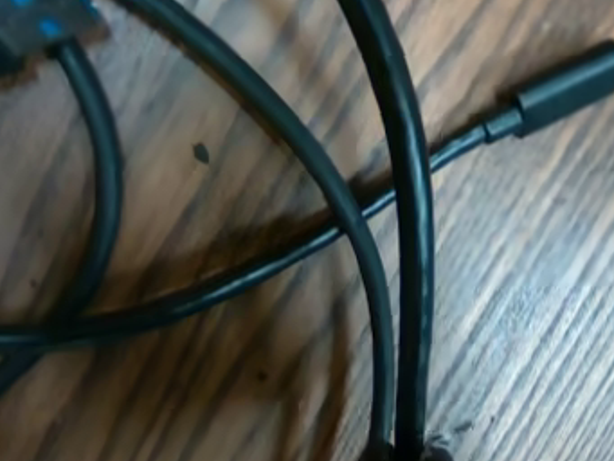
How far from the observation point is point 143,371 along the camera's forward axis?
109 mm

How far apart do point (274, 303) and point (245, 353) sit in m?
0.011

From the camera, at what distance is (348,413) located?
11.6 cm

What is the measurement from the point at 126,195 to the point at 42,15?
2.9 cm

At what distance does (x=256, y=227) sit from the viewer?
10.8cm

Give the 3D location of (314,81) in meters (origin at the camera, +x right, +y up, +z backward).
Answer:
(0.002, 0.026, -0.105)

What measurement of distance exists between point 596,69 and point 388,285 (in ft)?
0.192

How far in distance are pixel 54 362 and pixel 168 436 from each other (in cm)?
2.3

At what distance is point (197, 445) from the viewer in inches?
4.43

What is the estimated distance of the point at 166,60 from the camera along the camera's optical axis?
0.101 metres

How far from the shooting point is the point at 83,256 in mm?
104

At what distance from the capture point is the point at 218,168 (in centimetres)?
10.5

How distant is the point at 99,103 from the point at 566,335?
0.102 m

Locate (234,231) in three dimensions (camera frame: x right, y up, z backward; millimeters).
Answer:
(-12, 0, -107)

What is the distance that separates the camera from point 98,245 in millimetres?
103

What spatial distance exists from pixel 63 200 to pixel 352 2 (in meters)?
0.056

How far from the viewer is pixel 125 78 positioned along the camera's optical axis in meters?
0.101

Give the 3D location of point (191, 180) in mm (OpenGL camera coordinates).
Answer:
(-19, 8, -105)
